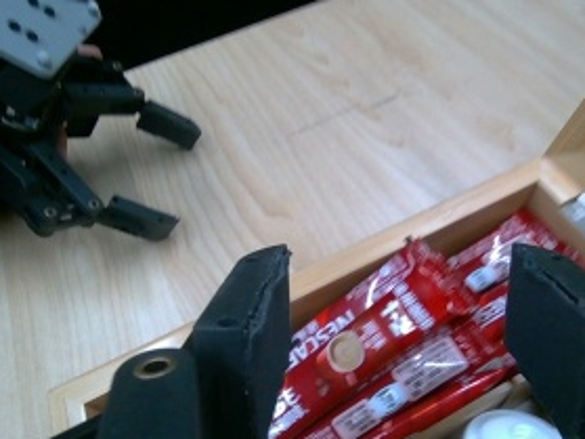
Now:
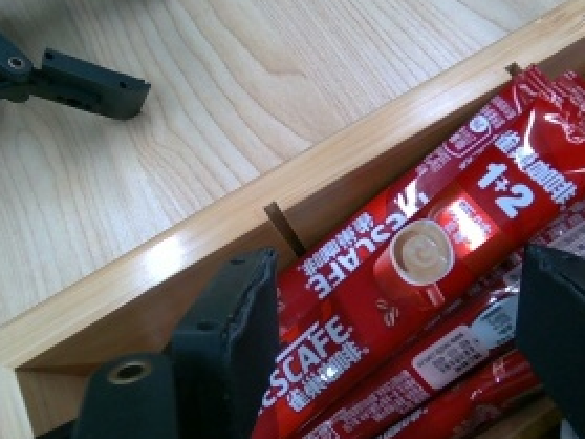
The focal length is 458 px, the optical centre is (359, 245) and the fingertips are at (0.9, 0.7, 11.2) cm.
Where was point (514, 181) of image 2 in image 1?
[402, 313]
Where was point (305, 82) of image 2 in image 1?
[291, 223]
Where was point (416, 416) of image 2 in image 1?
out of view
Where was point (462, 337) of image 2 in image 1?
[364, 407]
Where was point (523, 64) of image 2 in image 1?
[415, 237]
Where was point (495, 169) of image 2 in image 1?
[392, 304]
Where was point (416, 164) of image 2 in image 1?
[349, 294]
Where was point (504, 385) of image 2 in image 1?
[389, 436]
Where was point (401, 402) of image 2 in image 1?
out of view
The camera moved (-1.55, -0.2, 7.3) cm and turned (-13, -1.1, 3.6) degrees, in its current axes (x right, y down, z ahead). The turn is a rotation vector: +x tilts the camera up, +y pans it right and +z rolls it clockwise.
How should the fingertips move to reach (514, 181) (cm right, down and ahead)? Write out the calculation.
Match in image 1: (402, 313)
Lens distortion: small
Corrected for the turn = (402, 313) rotated by (13, 1.1, -3.6) degrees = (411, 206)
Shift in x = 411 - 514 = -103 px
Pixels from centre = 411 - 359 = 52 px
Depth = (focal length * move right - pixels from centre * move ahead) / shift = (458 * (-1.55) - 52 * 7.3) / (-103) = (-709.9 - 379.6) / (-103) = -1089.5 / (-103) = 10.6 cm
Right of the camera = (x - centre x) * depth / focal length = (514 - 359) * 10.6 / 458 = 3.6 cm
Down from the camera = (y - centre y) * depth / focal length = (181 - 245) * 10.6 / 458 = -1.5 cm
From the fingertips = (right, down, depth) - fingertips = (3.6, -1.5, 10.6) - (0.9, 0.7, 11.2) = (2.7, -2.2, -0.6) cm
Would the fingertips close on that exact spot? no
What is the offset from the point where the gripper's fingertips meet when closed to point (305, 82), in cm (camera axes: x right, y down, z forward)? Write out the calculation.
Match in image 1: (291, 223)
Lens distortion: small
Corrected for the turn = (291, 223) rotated by (13, 1.1, -3.6) degrees = (293, 120)
Shift in y = 120 - 82 = 38 px
Pixels from centre = 120 - 245 = -125 px
Depth = (focal length * move down - pixels from centre * move ahead) / shift = (458 * (-0.2) - (-125) * 7.3) / 38 = (-91.6 - (-912.5)) / 38 = 820.9 / 38 = 21.6 cm
Right of the camera = (x - centre x) * depth / focal length = (305 - 359) * 21.6 / 458 = -2.5 cm
Down from the camera = (y - centre y) * depth / focal length = (82 - 245) * 21.6 / 458 = -7.7 cm
From the fingertips = (right, down, depth) - fingertips = (-2.5, -7.7, 21.6) - (0.9, 0.7, 11.2) = (-3.4, -8.4, 10.4) cm
Would the fingertips close on that exact spot? no
